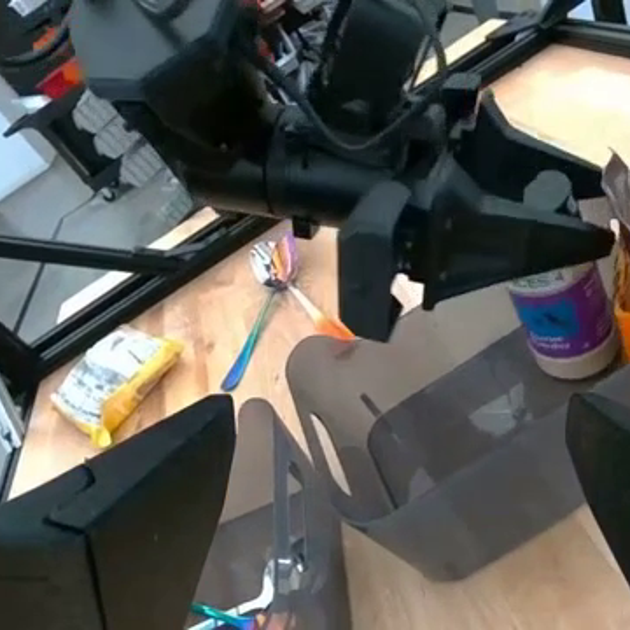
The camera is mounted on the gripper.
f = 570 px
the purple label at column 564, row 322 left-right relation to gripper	right
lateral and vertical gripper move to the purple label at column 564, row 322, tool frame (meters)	0.10 to the right; 0.04 down
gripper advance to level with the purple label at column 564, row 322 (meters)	0.16
